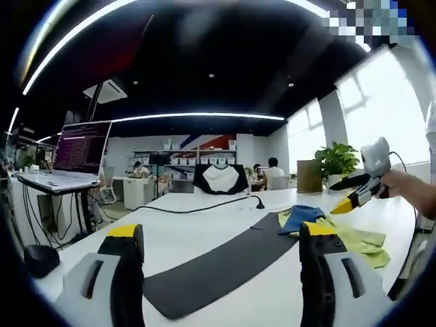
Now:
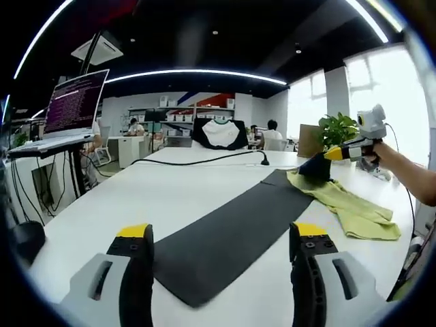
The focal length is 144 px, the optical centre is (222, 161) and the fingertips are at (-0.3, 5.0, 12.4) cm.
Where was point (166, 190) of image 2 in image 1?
[164, 237]
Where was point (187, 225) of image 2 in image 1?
[177, 265]
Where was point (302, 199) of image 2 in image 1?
[287, 241]
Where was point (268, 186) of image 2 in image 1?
[257, 231]
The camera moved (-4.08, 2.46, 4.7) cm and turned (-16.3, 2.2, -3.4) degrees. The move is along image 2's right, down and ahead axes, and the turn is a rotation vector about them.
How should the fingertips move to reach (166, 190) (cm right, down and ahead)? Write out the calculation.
Match in image 1: (164, 237)
Lens distortion: too large to triangulate
Estimated depth ≈ 28.4 cm
Right of the camera ≈ -12.0 cm
Down from the camera ≈ 6.0 cm
From the fingertips = (right, down, depth) - fingertips = (-12.0, 6.0, 28.4) - (-0.3, 5.0, 12.4) = (-11.7, 1.0, 16.0) cm
Between the fingers? no
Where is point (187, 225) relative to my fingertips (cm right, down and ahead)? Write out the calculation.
Match in image 1: (177, 265)
Lens distortion: too large to triangulate
Estimated depth ≈ 17.6 cm
Right of the camera ≈ -4.8 cm
Down from the camera ≈ 8.5 cm
From the fingertips = (right, down, depth) - fingertips = (-4.8, 8.5, 17.6) - (-0.3, 5.0, 12.4) = (-4.5, 3.5, 5.2) cm
Between the fingers? no
